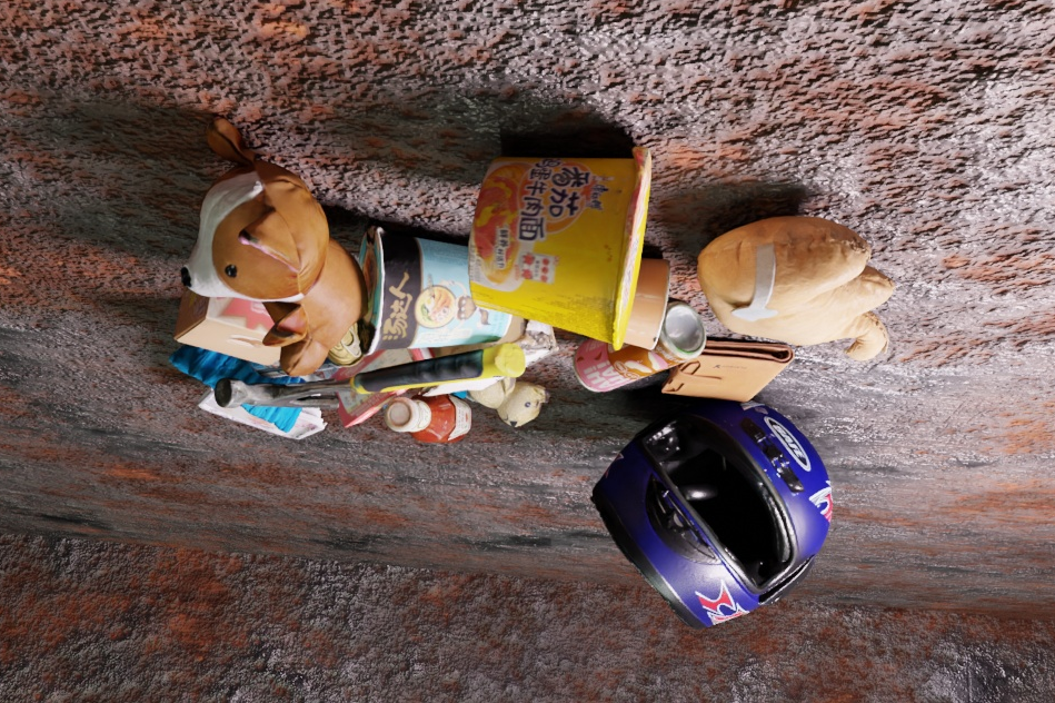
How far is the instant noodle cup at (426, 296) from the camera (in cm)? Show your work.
Edges: (361, 323), (512, 323)
True size ≈ 12.8 cm
Apparent size = 512 − 361 = 151 px
Focal length ≈ 1020 px
Distance from the camera = focal length × true size ÷ apparent size = 1020 × 12.8 ÷ 151 = 86.5 cm
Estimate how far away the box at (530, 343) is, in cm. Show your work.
Edges: (432, 395), (539, 321)
True size ≈ 13.0 cm
Apparent size = √((539 − 432)² + (395 − 321)²) = 130 px
Distance from the camera = focal length × true size ÷ apparent size = 1020 × 13.0 ÷ 130 = 102.0 cm
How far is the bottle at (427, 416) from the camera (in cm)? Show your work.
Edges: (383, 419), (471, 419)
True size ≈ 9.6 cm
Apparent size = 471 − 383 = 88 px
Distance from the camera = focal length × true size ÷ apparent size = 1020 × 9.6 ÷ 88 = 111.3 cm
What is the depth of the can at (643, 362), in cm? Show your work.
Edges: (577, 377), (702, 320)
True size ≈ 13.5 cm
Apparent size = √((702 − 577)² + (377 − 320)²) = 137 px
Distance from the camera = focal length × true size ÷ apparent size = 1020 × 13.5 ÷ 137 = 100.5 cm
